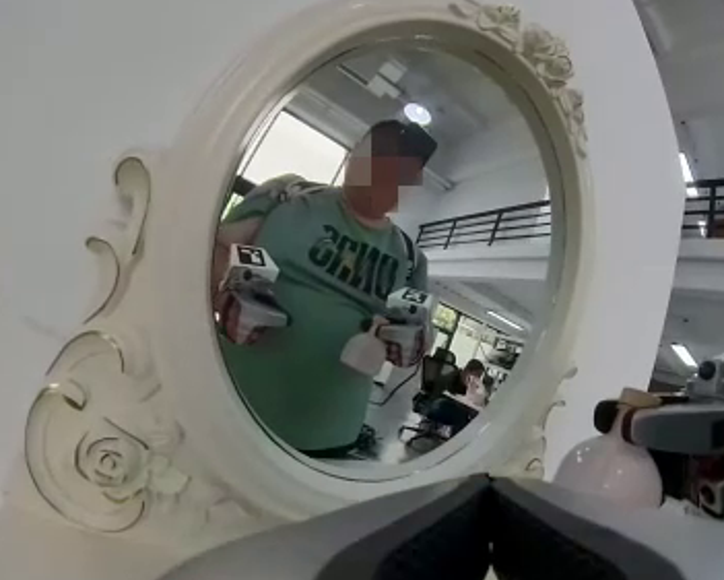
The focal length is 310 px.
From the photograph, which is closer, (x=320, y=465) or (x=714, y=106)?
(x=320, y=465)

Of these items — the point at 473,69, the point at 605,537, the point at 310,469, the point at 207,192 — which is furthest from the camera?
the point at 473,69

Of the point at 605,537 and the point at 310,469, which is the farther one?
the point at 310,469

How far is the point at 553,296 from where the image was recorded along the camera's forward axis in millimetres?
437

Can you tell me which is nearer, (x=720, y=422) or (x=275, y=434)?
(x=720, y=422)

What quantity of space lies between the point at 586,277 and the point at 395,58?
1.395 ft

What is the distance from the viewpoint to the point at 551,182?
43.8 centimetres

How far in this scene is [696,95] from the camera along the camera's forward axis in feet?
7.30

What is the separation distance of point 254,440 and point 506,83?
0.54 meters

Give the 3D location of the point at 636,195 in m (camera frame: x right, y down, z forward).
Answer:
(0.597, -0.244, 0.515)

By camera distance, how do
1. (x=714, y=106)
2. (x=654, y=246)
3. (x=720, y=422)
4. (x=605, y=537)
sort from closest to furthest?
(x=605, y=537), (x=720, y=422), (x=654, y=246), (x=714, y=106)

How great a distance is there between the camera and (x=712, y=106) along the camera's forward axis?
2.11m

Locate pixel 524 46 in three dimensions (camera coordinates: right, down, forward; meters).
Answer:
(0.191, -0.347, 0.336)

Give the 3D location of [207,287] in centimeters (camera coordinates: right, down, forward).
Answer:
(-13.0, -0.3, 27.1)

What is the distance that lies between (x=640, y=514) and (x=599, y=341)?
0.57 m

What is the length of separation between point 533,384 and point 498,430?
0.300ft

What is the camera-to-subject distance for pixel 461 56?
1.204 feet

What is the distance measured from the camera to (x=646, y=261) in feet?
1.84

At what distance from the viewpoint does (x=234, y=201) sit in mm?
283

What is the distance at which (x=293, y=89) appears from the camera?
0.929 feet

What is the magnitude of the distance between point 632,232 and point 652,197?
0.20 metres

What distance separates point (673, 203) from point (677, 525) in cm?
117.1

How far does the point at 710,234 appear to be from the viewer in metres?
1.72
